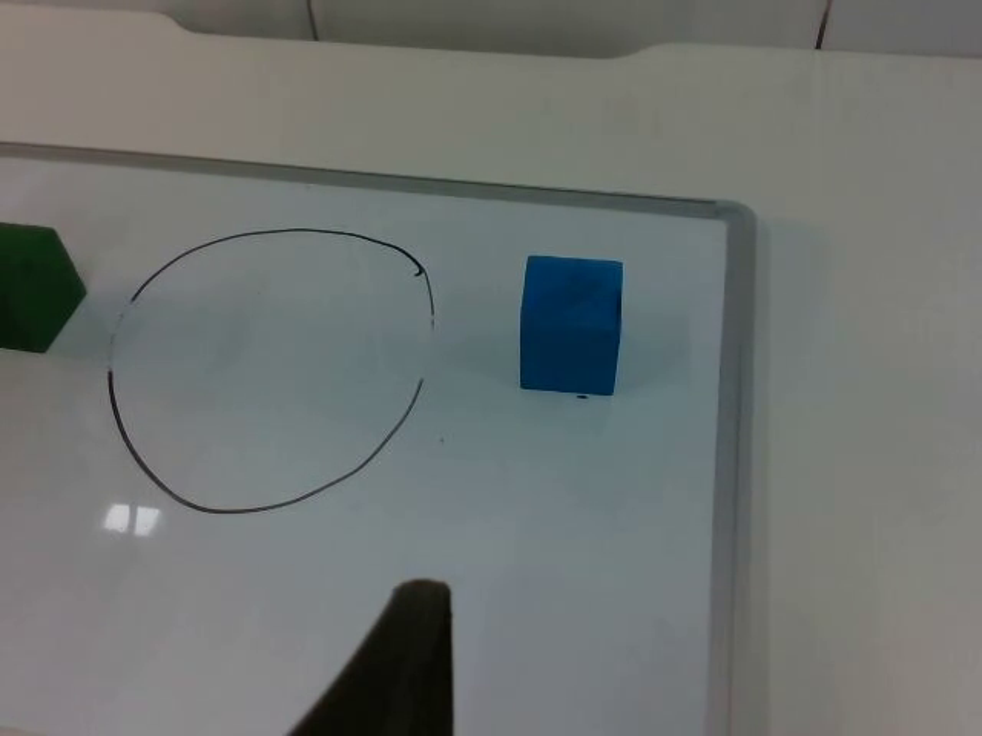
the blue cube - width = 0.047 m
the blue cube depth value = 0.444 m
